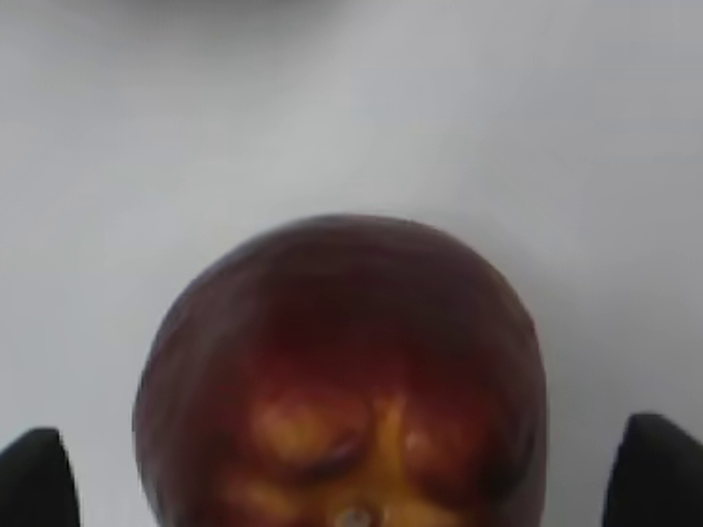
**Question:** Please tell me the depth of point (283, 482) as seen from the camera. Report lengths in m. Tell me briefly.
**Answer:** The distance from the camera to point (283, 482) is 0.120 metres.

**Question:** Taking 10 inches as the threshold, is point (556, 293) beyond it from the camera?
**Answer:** no

